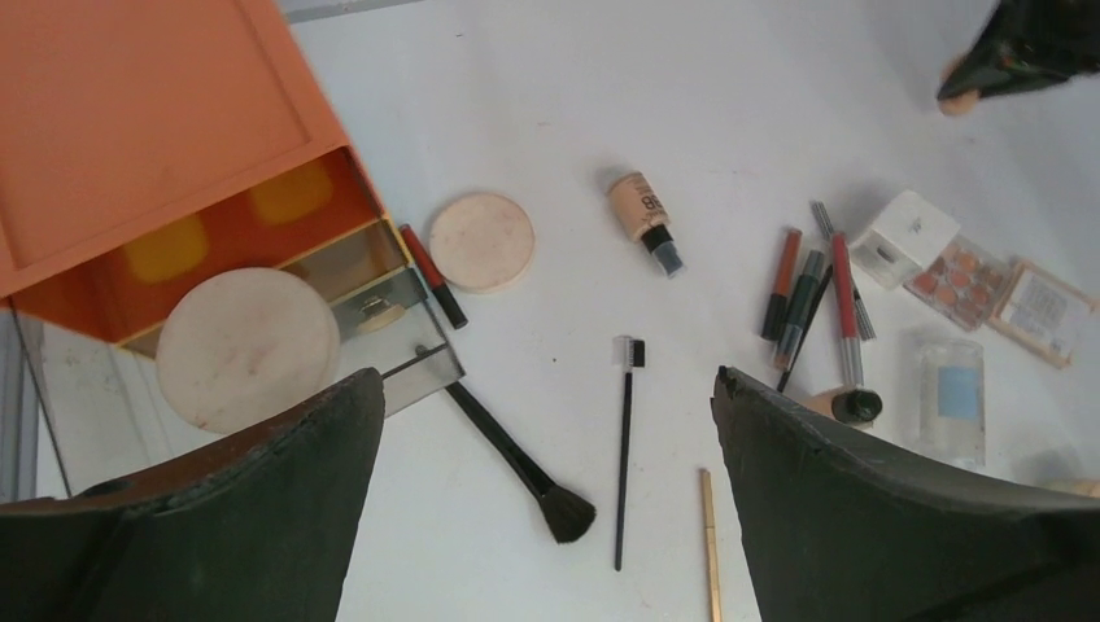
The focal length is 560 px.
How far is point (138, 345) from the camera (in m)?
0.304
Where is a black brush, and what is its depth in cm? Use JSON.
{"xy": [513, 452], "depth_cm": 42.1}
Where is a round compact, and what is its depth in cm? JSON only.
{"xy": [481, 241], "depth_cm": 47.3}
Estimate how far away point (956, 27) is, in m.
0.573
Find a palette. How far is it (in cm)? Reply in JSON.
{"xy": [963, 275], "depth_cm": 47.6}
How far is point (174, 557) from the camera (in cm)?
6.7
